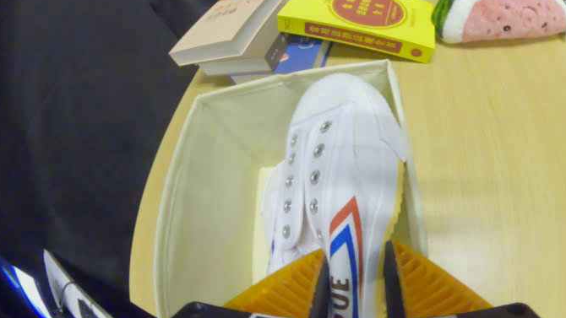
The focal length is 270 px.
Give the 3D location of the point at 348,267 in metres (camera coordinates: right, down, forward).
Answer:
(0.029, 0.064, 0.125)

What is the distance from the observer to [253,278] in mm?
303

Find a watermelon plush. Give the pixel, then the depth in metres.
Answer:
(503, 8), 0.262 metres

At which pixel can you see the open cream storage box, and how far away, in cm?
[198, 180], 25.6 cm

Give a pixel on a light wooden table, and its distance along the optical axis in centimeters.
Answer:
(563, 164), 20.6 centimeters

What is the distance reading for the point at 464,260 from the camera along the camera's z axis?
0.22 metres

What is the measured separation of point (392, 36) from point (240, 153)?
297 millimetres

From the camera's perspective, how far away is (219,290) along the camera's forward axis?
243 mm

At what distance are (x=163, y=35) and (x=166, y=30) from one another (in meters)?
0.02

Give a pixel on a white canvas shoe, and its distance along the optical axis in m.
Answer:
[342, 164], 0.147 m

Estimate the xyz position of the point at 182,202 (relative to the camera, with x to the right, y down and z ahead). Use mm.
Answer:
(-93, 45, 232)

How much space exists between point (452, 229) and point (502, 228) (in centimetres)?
6.0

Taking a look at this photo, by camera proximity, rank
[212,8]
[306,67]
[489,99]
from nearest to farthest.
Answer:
[489,99] < [306,67] < [212,8]

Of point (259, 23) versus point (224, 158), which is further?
point (259, 23)

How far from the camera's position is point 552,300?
0.459 ft

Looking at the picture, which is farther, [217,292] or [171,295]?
[217,292]

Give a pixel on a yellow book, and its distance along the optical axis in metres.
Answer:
(359, 18), 0.373 metres

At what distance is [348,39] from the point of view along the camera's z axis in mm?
387

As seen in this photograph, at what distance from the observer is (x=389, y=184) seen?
14.1 centimetres

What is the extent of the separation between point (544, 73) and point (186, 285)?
59.5 centimetres

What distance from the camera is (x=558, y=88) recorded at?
24.9cm

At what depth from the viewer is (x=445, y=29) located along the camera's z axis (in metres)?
0.35
